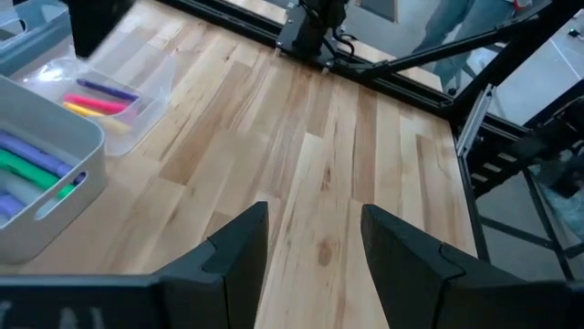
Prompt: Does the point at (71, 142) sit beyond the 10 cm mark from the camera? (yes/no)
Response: Yes

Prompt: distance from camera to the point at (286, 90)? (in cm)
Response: Approx. 56.0 cm

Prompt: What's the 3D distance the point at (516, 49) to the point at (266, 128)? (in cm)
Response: Approx. 47.6 cm

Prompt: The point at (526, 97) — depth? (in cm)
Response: Approx. 274.7 cm

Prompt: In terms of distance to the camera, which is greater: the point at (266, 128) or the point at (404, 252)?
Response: The point at (266, 128)

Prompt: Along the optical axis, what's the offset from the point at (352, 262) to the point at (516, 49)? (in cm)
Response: Approx. 14.1 cm

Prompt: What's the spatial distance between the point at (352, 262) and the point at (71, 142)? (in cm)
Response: Approx. 36.7 cm

